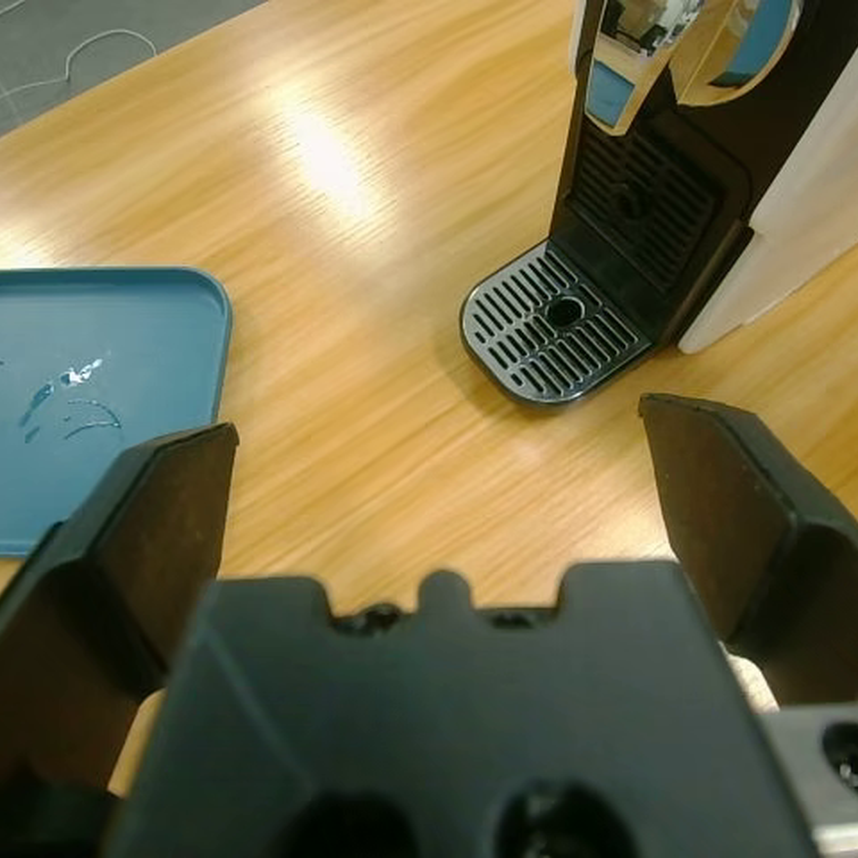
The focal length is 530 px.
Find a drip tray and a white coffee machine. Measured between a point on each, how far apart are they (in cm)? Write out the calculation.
Drip tray: at (542, 329), depth ≈ 27.3 cm
White coffee machine: at (749, 134), depth ≈ 16.3 cm
Offset across the image ≈ 5.4 cm
Depth offset = 27.3 - 16.3 = 11.0 cm
Total distance = sqrt(offset across the image^2 + depth offset^2) = sqrt(5.4^2 + 11.0^2) = 12.3 cm
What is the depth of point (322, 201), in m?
0.337
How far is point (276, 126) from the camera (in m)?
0.359
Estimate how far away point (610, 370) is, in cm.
26.3
